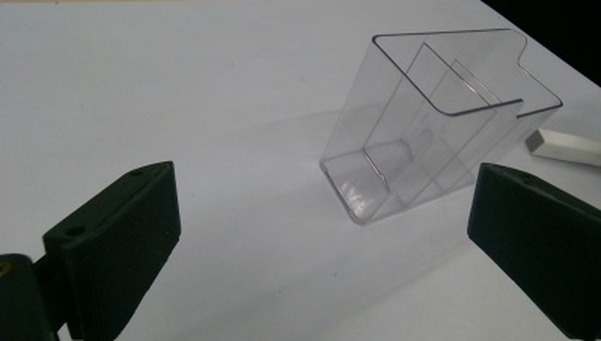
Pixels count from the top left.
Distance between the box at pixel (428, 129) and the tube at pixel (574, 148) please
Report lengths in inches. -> 10.1
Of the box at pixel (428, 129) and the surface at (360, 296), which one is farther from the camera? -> surface at (360, 296)
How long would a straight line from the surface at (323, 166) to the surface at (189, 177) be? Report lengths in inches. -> 3.6
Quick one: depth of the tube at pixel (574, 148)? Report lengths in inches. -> 12.1
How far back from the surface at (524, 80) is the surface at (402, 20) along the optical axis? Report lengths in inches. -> 8.1
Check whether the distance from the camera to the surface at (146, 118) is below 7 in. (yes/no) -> no
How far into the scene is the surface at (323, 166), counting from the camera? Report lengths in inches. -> 9.4
